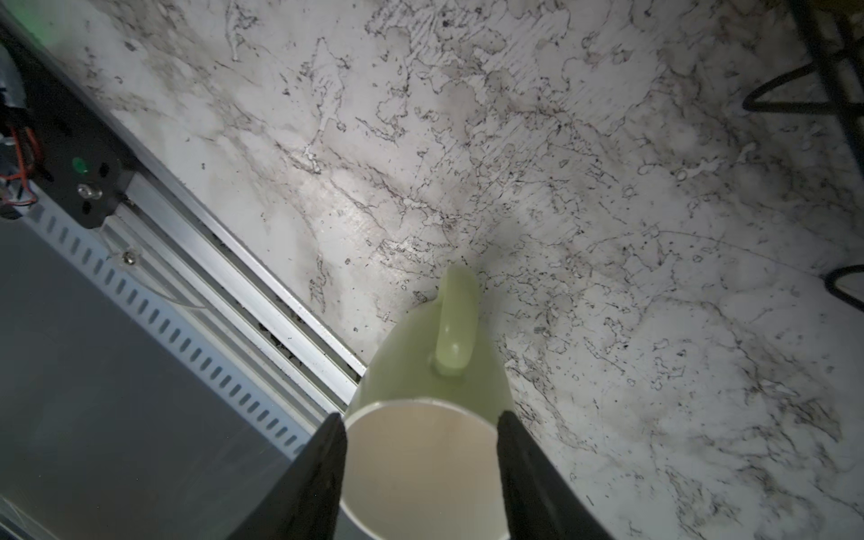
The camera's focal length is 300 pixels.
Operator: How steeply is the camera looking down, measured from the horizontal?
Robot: 69 deg
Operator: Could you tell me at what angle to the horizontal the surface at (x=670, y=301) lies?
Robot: 0 deg
